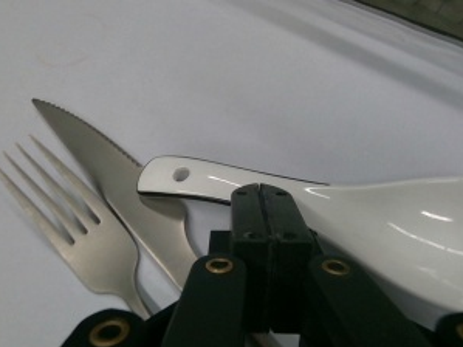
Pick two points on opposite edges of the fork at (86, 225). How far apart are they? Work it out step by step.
Actual size ≈ 2.5 cm
Edge pixels: (56, 250), (109, 207)
Apparent size = √((109 - 56)² + (250 - 207)²) = 68 px
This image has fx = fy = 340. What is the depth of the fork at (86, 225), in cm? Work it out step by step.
Distance from the camera = focal length × actual size / apparent size = 340 × 2.5 / 68 = 12.5 cm
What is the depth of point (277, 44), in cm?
15.7
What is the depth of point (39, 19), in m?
0.193
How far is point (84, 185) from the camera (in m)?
0.137
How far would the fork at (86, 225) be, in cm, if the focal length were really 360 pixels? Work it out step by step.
Distance from the camera = focal length × actual size / apparent size = 360 × 2.5 / 68 = 13.2 cm
